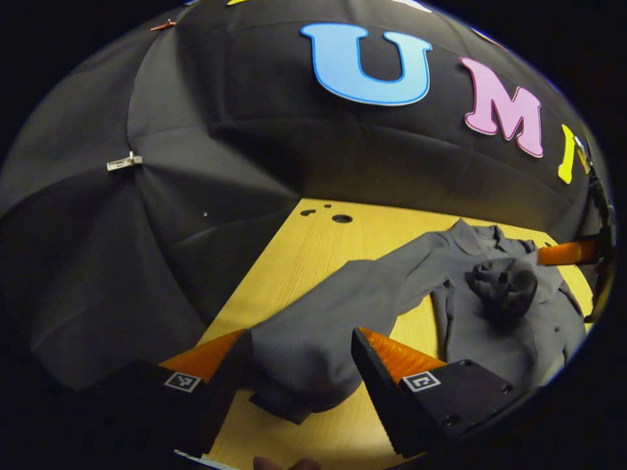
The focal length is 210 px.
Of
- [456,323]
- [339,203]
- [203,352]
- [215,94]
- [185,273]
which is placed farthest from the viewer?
[339,203]

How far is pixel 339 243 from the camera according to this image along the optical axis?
0.42 meters

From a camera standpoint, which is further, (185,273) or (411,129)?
(185,273)

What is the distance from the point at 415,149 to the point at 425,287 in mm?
395

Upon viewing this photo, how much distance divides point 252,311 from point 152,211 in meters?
0.39

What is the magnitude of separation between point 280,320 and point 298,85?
1.741 feet

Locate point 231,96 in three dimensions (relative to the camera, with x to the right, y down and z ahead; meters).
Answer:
(-0.198, -0.401, 0.387)

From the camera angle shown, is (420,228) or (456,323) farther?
(420,228)

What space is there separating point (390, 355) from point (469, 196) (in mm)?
651

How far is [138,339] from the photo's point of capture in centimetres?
32.7

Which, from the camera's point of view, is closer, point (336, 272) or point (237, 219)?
point (336, 272)

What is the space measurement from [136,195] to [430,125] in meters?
0.74

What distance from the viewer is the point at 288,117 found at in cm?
43.5

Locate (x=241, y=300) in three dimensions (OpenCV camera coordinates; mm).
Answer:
(-99, 104, 267)

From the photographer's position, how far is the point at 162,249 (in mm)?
438

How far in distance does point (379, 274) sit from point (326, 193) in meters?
0.38

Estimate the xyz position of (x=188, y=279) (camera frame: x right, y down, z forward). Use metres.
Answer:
(-0.353, 0.143, 0.504)

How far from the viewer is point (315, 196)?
0.63m

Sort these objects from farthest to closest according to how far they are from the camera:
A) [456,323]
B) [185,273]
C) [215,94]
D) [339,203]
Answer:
[339,203] → [185,273] → [215,94] → [456,323]

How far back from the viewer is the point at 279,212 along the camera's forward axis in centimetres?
62.7

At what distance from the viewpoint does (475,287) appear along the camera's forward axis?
273 mm

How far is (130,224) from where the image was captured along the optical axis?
34.8cm

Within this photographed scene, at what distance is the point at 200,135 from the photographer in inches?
16.89
